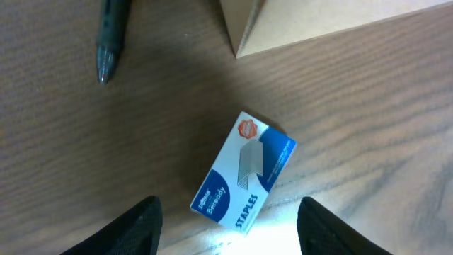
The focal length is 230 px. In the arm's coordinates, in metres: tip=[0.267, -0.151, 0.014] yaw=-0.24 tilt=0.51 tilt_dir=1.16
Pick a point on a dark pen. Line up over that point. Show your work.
Dark pen: at (113, 35)
Going straight down, the gripper lands at: (224, 201)
Gap right in the image ≈ -0.054 m
Gap up in the image ≈ 0.077 m
Image right, in the arm's axes = (cos(yaw), sin(yaw)) = (cos(-0.24), sin(-0.24)) = (0.971, -0.238)
Image up, in the arm's axes = (-sin(yaw), cos(yaw)) = (0.238, 0.971)
Move = gap right × image right + gap up × image up = -0.054 × (0.971, -0.238) + 0.077 × (0.238, 0.971) = (-0.034, 0.088) m
Target = tip + move = (0.267, -0.151) + (-0.034, 0.088) = (0.233, -0.063) m
Length of the move = √((-0.034)² + 0.088²) = 0.094 m
Already lined up (within 0.02 m)? 0.094 ≥ 0.02, so no
